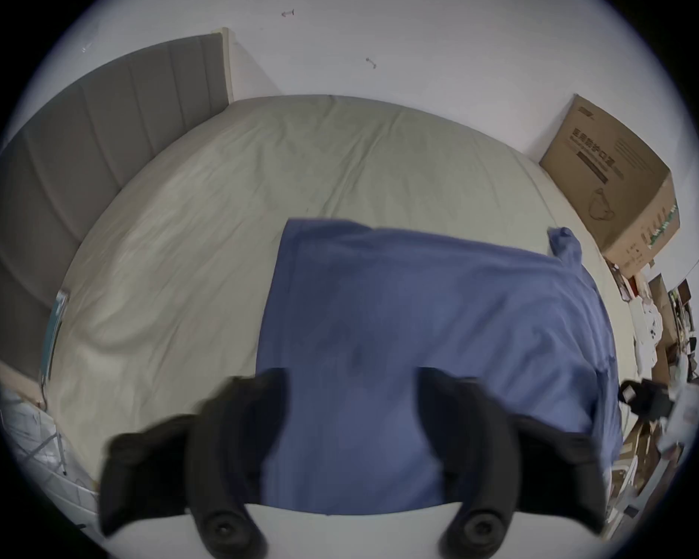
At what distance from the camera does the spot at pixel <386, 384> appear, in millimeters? The spot at pixel <386, 384> sits about 160 mm away.
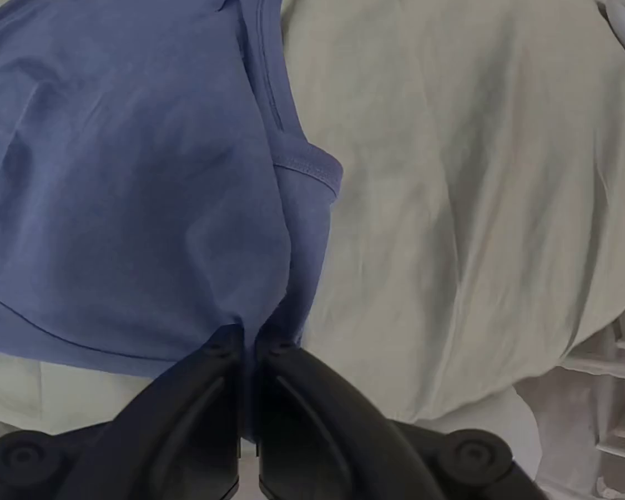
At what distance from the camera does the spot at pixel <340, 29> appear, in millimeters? The spot at pixel <340, 29> sits about 176 mm away.
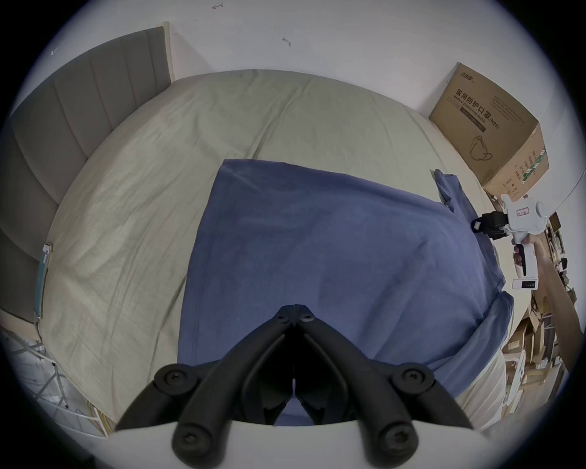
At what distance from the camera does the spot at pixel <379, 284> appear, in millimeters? The spot at pixel <379, 284> sits about 184 mm away.
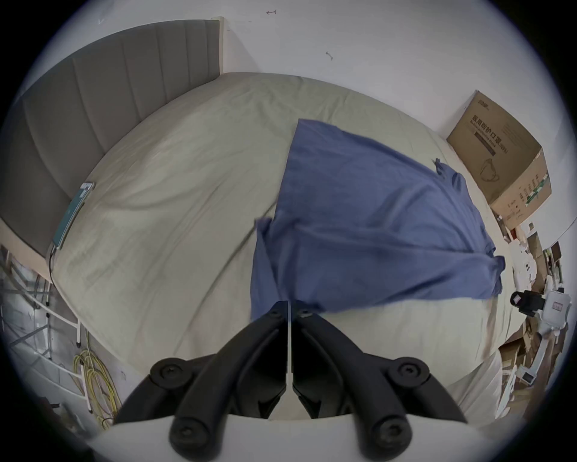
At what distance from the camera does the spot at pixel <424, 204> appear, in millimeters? The spot at pixel <424, 204> sits about 280 mm away.
